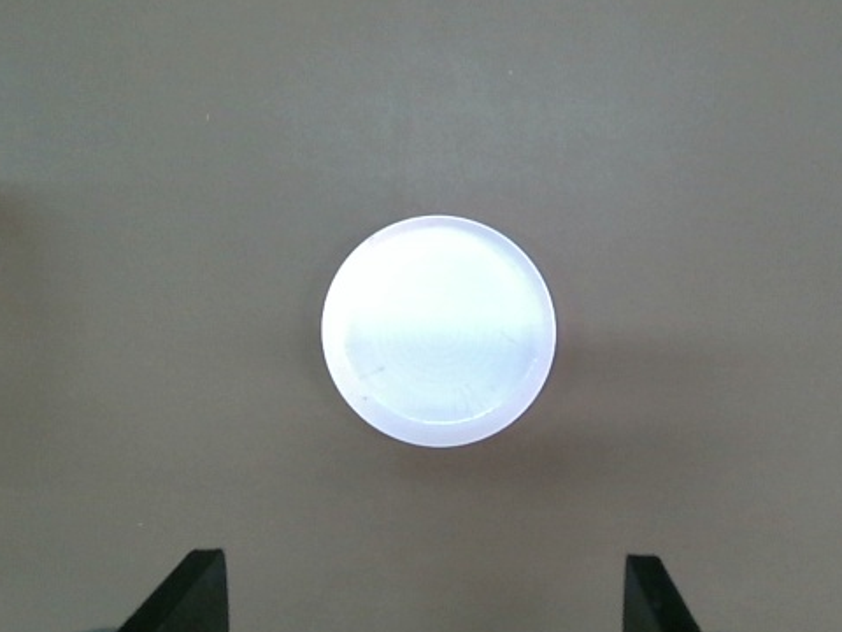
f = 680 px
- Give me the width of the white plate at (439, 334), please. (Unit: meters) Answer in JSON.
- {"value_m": 0.184}
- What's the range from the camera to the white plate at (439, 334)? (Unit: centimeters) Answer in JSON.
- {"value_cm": 54.4}
